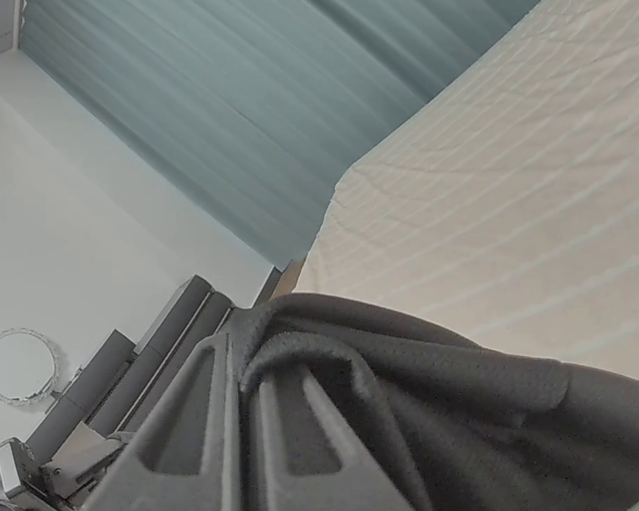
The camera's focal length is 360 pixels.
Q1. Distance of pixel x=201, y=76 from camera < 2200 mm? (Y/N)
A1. Y

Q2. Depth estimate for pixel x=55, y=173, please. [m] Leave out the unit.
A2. 2.164

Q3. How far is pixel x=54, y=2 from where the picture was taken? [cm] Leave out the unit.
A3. 153.6

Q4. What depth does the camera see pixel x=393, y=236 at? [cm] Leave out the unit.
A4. 92.3

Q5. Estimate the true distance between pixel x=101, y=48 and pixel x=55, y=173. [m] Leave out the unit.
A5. 1.047

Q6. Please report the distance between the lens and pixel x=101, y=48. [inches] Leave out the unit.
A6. 69.0

